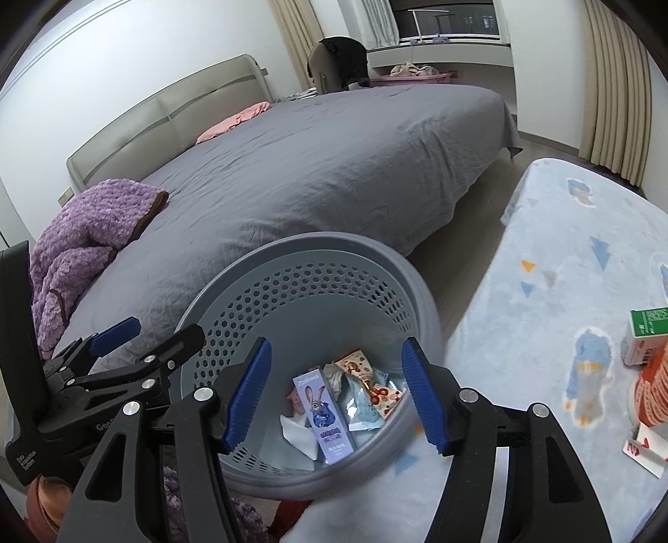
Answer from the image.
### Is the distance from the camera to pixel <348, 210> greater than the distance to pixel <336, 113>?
No

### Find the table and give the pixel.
<546, 258>

